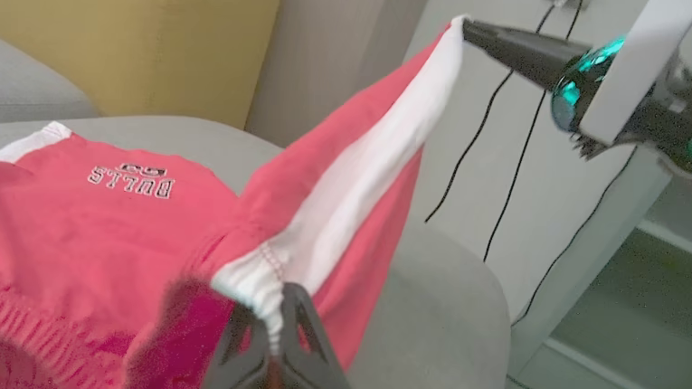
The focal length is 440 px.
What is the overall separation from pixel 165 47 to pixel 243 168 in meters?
0.338

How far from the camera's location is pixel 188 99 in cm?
75.3

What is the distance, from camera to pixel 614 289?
1027 mm

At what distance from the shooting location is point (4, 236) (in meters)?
0.159

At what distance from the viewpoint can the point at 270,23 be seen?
88.6cm

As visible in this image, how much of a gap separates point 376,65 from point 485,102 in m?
0.274

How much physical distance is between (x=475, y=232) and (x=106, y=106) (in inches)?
33.79

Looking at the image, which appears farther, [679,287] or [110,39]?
[679,287]

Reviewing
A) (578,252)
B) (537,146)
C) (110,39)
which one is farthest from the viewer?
(537,146)

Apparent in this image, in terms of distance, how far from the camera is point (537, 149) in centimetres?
105.6

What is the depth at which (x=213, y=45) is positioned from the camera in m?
0.755

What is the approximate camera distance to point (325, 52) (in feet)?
2.999

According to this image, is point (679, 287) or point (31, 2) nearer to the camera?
point (31, 2)

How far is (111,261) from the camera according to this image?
0.612ft

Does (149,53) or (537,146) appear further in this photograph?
(537,146)

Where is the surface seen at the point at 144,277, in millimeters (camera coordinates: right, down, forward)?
(-91, 37, 187)

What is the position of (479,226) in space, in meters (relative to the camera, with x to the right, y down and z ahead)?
(0.317, 0.081, 1.128)

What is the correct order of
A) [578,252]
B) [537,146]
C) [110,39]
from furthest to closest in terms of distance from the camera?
1. [537,146]
2. [578,252]
3. [110,39]

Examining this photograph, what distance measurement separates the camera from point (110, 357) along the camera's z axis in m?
0.140

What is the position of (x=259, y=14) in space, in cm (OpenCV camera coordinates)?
(-16.0, -32.5, 83.9)

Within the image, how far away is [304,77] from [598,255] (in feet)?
2.054

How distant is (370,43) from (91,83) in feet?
1.656

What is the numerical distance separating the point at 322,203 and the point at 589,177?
1.007 metres
